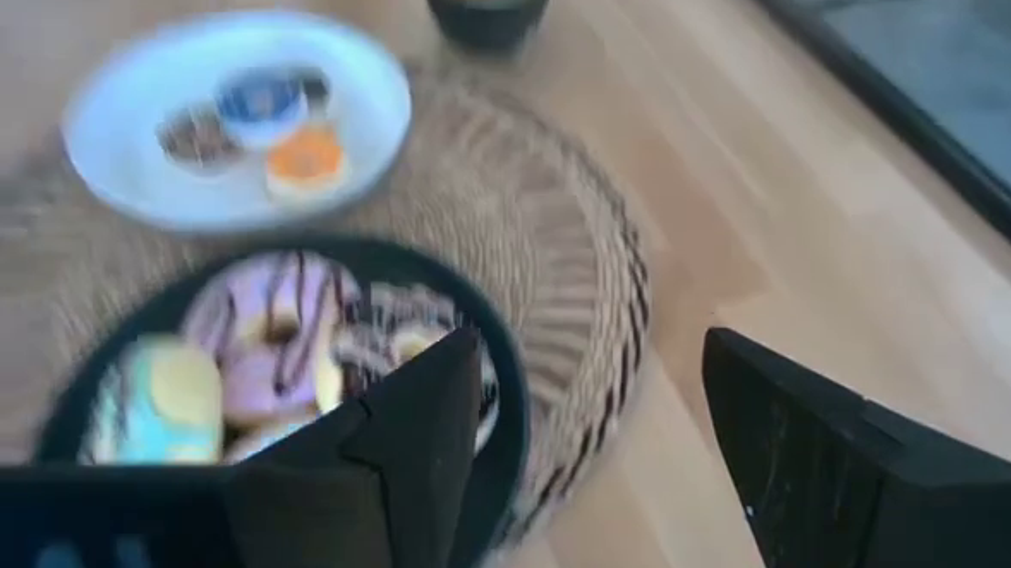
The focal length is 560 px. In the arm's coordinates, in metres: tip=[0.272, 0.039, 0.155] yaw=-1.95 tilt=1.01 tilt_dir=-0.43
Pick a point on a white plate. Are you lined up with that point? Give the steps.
White plate: pixel (119, 84)
Where the gripper would land if lowered vertically: (543, 541)
Offset right in the image ≈ -0.277 m
Offset up in the image ≈ 0.251 m
Image right, in the arm's axes = (cos(yaw), sin(yaw)) = (cos(-1.95), sin(-1.95)) = (-0.370, -0.929)
Image up, in the arm's axes = (-sin(yaw), cos(yaw)) = (0.929, -0.370)
Move = offset right × image right + offset up × image up = -0.277 × (-0.370, -0.929) + 0.251 × (0.929, -0.370) = (0.336, 0.164) m
New position = tip + move = (0.272, 0.039) + (0.336, 0.164) = (0.608, 0.203) m
Distance to move = √(0.336² + 0.164²) = 0.374 m
Lined up (within 0.02 m)? 0.374 ≥ 0.02, so no
